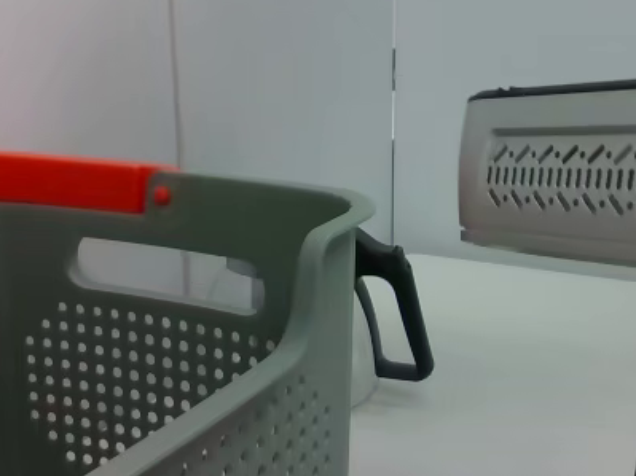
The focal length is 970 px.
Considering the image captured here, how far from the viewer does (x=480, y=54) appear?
36.64 inches

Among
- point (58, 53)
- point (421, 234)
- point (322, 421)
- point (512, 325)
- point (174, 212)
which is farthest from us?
point (421, 234)

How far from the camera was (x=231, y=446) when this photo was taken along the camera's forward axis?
0.987 ft

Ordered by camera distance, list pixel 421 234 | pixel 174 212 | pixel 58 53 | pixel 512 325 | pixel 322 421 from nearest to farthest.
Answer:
1. pixel 322 421
2. pixel 174 212
3. pixel 58 53
4. pixel 512 325
5. pixel 421 234

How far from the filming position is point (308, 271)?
0.33 m

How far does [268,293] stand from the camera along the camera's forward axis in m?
0.43

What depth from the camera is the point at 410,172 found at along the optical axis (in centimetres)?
99.1

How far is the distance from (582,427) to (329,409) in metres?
0.29

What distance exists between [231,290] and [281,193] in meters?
0.30

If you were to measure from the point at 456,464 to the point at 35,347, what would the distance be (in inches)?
9.54

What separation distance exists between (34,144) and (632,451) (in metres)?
0.39

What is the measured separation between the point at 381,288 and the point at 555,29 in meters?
0.29

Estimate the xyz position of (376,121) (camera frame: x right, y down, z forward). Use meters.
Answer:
(0.058, -0.115, 0.954)

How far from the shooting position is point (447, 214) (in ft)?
3.22

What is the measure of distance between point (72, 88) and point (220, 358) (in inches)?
8.19

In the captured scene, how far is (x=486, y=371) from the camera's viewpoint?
0.69 m

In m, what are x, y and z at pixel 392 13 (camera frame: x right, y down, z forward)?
(0.074, -0.222, 0.956)

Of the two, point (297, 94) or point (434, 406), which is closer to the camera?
point (434, 406)

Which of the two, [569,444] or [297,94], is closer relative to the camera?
[569,444]

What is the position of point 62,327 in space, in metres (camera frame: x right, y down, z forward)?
(-0.126, 0.044, 0.490)

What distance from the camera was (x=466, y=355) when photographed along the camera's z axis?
719 mm

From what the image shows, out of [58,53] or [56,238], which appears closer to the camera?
[56,238]

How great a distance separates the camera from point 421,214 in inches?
39.18
